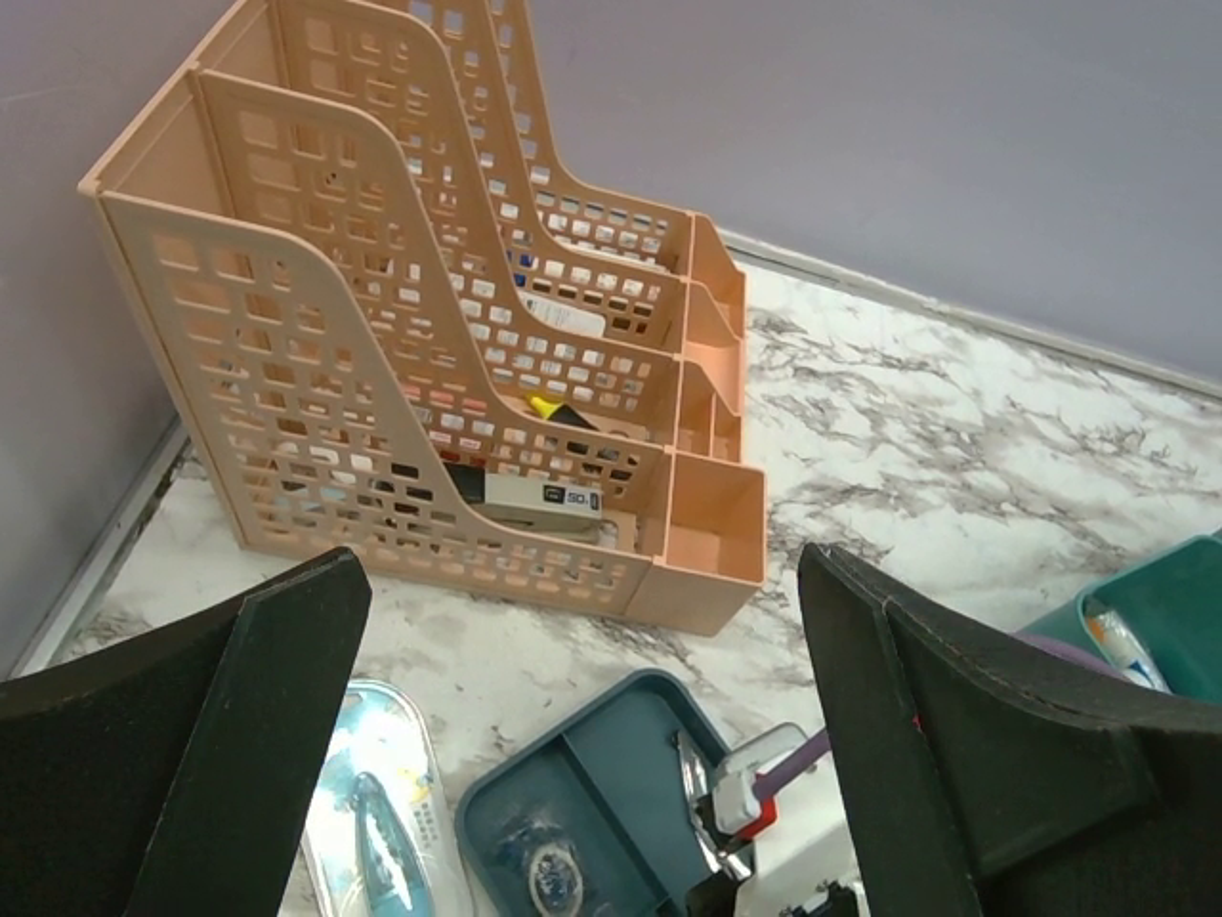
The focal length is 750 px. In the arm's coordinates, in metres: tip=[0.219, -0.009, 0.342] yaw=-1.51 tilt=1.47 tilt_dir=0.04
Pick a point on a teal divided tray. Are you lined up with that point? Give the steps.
Teal divided tray: at (596, 788)
Where the gripper would land if lowered vertically: (487, 824)
Gap right in the picture ≈ 0.060 m
Gap up in the picture ≈ 0.018 m
Picture right, in the arm's axes = (cos(yaw), sin(yaw)) = (cos(-1.51), sin(-1.51)) = (0.061, -0.998)
Picture up, in the arm's axes = (-sin(yaw), cos(yaw)) = (0.998, 0.061)
Move = gap right × picture right + gap up × picture up = 0.060 × (0.061, -0.998) + 0.018 × (0.998, 0.061) = (0.022, -0.059) m
Goal = tip + move = (0.219, -0.009) + (0.022, -0.059) = (0.241, -0.068) m
Distance to move = √(0.022² + (-0.059)²) = 0.063 m
Lined up (within 0.02 m)? 0.063 ≥ 0.02, so no
